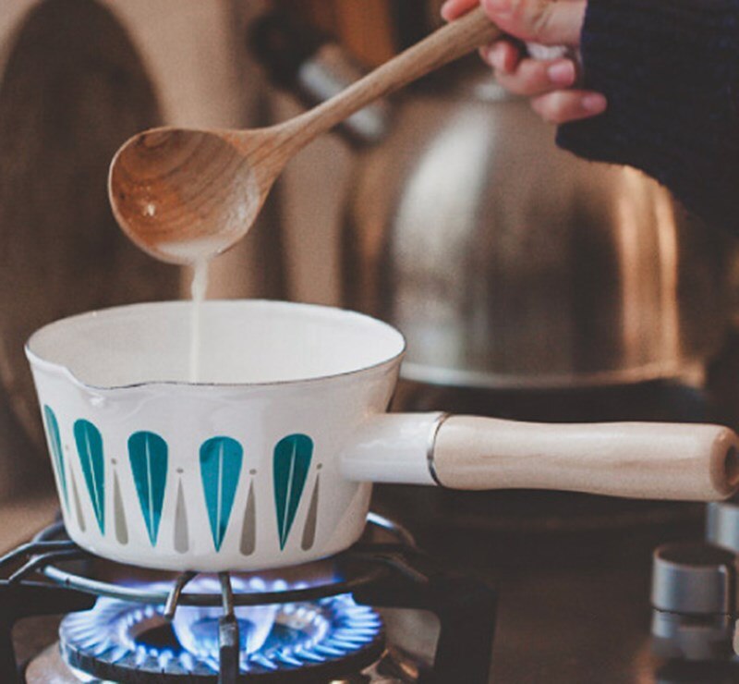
> Can you estimate how long the blue flame is? Reply in plain English.
About 121mm.
> What's the range from the camera to the spoon handle seen at column 393, row 76? Reply in plain English.
The spoon handle seen at column 393, row 76 sits about 837mm away.
> wondering how long the stainless steel appliance is
Reply in plain English.
Best guess, 264mm.
